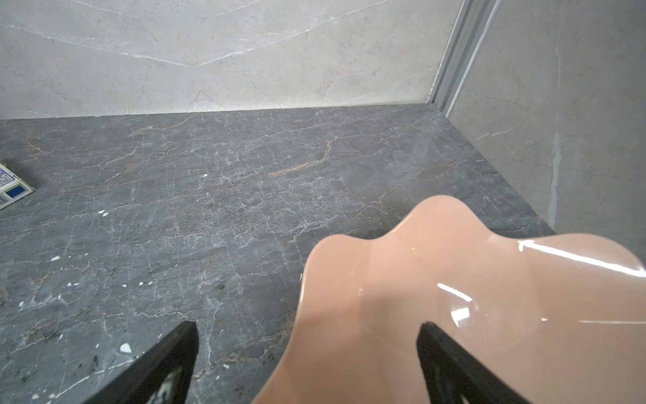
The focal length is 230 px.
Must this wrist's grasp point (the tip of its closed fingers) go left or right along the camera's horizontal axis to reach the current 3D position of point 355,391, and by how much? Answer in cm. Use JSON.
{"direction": "right", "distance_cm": 2.8}

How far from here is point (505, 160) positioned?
341mm

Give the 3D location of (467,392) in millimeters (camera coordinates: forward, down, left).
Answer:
(67, 53, -47)

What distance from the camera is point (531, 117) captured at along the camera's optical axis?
301 millimetres

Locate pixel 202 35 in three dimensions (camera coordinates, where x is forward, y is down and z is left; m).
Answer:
(0.347, -0.240, 0.163)

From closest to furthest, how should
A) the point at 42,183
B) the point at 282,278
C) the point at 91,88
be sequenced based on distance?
the point at 282,278 < the point at 42,183 < the point at 91,88

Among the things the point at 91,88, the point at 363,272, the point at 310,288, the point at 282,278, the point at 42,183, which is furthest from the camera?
the point at 91,88

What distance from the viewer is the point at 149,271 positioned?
0.202 m

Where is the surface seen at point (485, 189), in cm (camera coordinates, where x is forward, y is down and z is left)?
(27.0, -1.4, -21.2)

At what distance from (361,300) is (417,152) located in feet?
0.784

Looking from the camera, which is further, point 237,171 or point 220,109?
point 220,109

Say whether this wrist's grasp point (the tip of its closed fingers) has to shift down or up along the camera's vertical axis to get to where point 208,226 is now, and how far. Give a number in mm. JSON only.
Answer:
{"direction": "up", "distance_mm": 27}

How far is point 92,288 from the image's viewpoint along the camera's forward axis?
0.192 metres

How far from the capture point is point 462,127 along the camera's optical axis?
418mm

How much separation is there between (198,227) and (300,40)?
314 mm

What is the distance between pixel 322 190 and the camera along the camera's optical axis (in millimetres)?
268

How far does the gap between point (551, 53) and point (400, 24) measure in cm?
19.8

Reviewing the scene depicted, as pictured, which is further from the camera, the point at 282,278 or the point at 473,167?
the point at 473,167

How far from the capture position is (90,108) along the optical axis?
1.310ft

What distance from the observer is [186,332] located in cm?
8.4

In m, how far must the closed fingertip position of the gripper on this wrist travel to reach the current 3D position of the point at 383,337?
0.087

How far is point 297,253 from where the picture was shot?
21.4 centimetres

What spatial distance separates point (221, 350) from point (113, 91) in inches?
17.56

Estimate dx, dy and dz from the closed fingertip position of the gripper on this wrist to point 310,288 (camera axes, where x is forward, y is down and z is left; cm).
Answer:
(3.5, -0.4, -0.2)

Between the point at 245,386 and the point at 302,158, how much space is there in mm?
235

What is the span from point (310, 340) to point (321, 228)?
118mm

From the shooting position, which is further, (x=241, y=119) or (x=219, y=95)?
(x=219, y=95)
